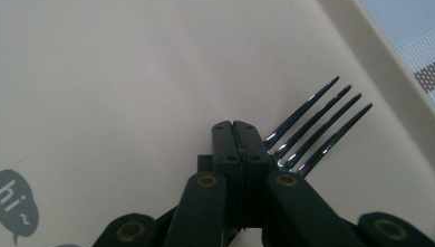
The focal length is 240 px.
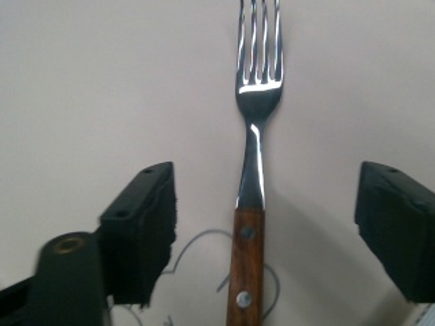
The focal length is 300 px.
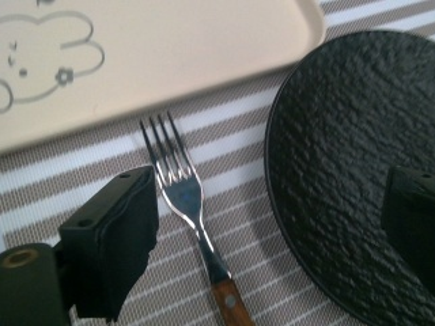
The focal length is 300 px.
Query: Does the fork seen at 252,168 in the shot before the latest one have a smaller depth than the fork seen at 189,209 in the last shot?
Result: Yes
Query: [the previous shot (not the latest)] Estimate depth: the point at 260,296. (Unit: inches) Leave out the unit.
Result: 4.5
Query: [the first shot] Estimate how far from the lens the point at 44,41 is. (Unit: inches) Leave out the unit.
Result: 4.8
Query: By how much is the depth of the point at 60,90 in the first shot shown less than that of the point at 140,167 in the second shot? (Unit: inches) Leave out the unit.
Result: 1.7
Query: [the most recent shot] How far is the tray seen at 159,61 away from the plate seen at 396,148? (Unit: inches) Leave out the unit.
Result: 7.0
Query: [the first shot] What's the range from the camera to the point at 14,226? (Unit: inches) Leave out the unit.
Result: 4.2
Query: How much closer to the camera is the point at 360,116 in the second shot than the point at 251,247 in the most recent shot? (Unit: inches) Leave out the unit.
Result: 1.9
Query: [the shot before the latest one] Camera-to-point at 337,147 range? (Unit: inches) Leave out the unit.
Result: 5.3
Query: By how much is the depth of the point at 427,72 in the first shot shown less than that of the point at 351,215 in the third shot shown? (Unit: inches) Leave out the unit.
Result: 2.3
